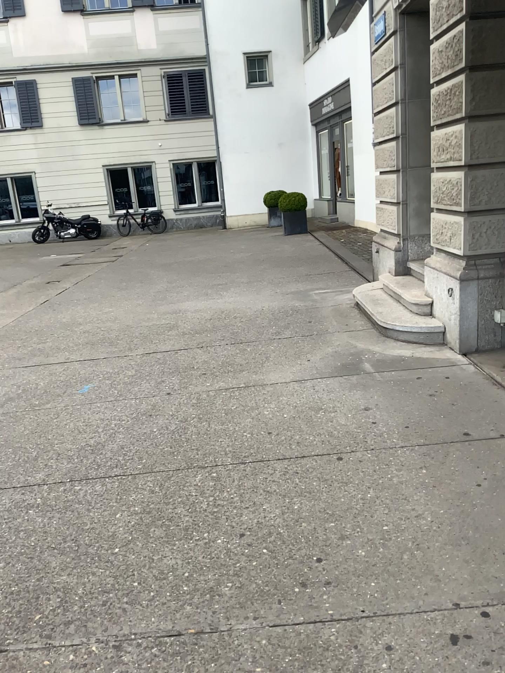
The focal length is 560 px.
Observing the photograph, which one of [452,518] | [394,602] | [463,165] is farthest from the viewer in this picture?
[463,165]

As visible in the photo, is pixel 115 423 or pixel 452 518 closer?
pixel 452 518

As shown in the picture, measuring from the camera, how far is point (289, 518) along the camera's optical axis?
8.04ft

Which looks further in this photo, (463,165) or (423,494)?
(463,165)

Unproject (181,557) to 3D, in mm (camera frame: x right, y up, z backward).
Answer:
(-284, -927, -2268)

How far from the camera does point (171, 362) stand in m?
4.77

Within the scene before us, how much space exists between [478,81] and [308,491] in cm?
301

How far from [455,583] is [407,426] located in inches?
51.1

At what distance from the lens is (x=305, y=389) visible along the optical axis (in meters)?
3.89

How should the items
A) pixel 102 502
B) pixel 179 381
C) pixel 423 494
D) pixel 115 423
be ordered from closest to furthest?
pixel 423 494, pixel 102 502, pixel 115 423, pixel 179 381

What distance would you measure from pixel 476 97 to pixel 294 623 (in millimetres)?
3522

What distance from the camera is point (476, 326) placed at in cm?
423

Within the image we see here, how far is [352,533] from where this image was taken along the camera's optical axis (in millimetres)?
2293

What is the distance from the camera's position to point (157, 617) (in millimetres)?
1970

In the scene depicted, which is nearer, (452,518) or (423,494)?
(452,518)

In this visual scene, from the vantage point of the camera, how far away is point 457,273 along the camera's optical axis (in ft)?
13.5

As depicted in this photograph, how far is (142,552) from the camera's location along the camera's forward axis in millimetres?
2322

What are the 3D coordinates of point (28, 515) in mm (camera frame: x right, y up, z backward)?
(-1066, -893, -2678)

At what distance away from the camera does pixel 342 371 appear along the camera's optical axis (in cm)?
417

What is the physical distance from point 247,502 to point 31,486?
3.92ft

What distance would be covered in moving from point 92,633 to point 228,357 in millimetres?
2946

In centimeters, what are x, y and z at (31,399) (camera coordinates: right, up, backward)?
(-167, -54, -426)

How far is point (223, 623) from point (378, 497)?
945 millimetres
